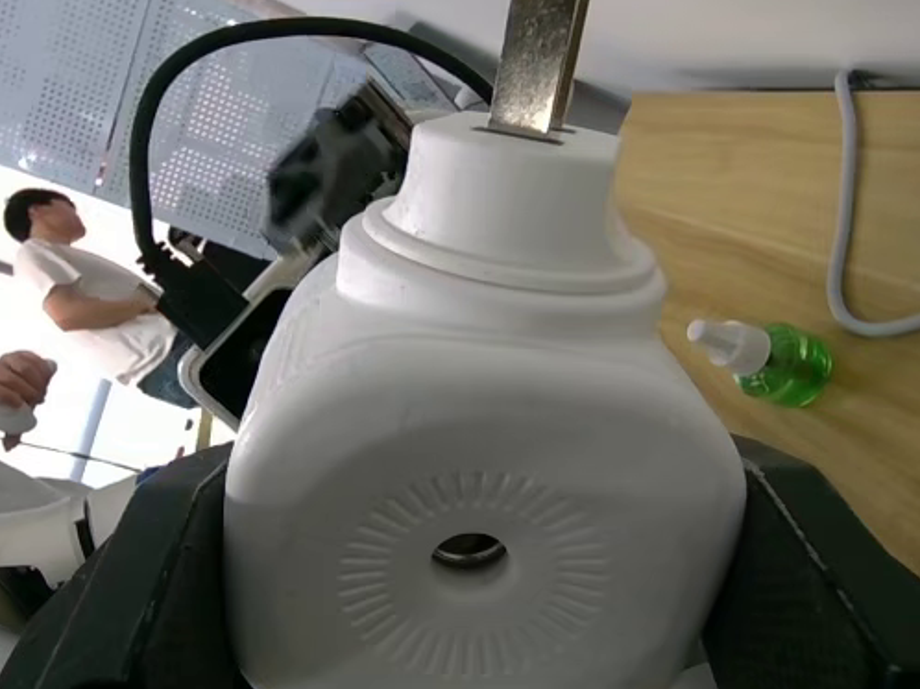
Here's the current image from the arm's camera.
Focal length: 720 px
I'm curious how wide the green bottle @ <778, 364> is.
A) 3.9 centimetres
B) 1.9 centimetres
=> A
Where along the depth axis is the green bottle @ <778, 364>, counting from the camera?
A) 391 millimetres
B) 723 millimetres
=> A
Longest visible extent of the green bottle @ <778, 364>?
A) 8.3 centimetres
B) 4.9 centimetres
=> A
